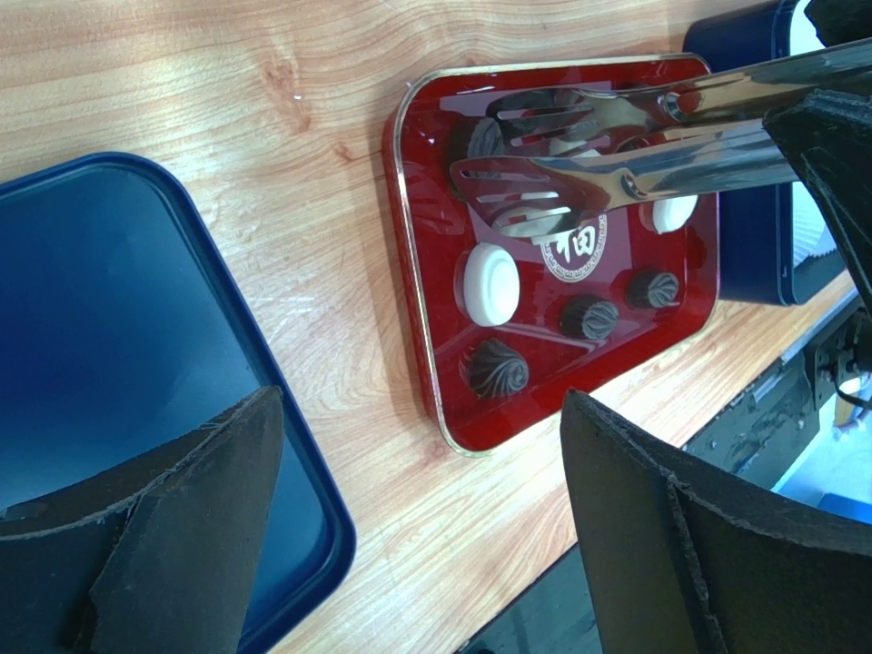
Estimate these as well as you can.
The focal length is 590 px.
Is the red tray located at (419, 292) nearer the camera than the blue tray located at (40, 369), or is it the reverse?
the blue tray
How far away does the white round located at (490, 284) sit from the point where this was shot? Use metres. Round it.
0.27m
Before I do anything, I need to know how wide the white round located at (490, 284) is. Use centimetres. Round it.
3cm
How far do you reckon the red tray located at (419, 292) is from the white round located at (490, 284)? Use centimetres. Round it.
4cm
